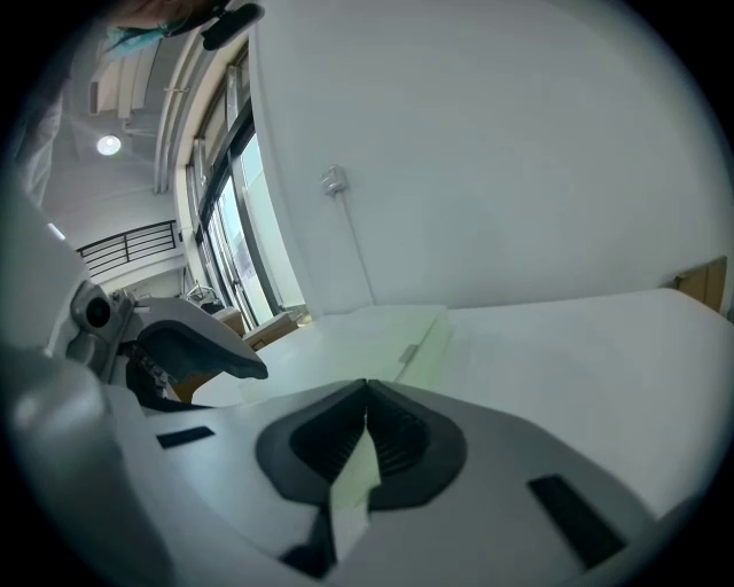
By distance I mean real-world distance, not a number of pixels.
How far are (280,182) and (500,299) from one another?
38.51 inches

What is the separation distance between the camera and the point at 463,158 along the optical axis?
344mm

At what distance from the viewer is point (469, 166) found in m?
0.35

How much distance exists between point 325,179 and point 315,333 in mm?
560

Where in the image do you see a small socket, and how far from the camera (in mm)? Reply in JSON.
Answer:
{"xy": [334, 177], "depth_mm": 521}

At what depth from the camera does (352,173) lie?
0.51 metres

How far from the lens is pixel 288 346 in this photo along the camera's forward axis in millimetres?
553

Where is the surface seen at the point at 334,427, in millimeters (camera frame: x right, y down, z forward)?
(-18, 68, 74)

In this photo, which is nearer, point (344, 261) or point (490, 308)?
point (490, 308)

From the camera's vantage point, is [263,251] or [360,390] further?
[263,251]

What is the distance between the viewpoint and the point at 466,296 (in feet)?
1.51

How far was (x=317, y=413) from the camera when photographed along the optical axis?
0.220 ft

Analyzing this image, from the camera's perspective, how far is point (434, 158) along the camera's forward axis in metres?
0.38

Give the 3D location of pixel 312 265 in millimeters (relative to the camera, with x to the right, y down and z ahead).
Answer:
(-254, -126, 735)

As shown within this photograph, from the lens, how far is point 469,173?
35.3 centimetres

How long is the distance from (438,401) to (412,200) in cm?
50.3

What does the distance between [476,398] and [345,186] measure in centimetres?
65.8

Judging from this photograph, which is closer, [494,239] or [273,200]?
[494,239]
